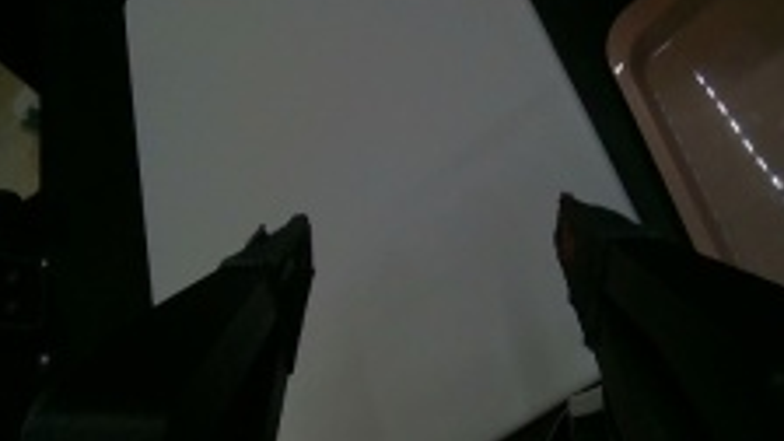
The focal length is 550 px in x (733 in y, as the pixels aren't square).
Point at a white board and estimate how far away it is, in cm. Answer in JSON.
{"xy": [365, 89], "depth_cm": 32.0}
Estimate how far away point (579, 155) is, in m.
0.255
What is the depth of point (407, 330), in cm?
26.5
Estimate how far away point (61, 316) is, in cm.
37.8
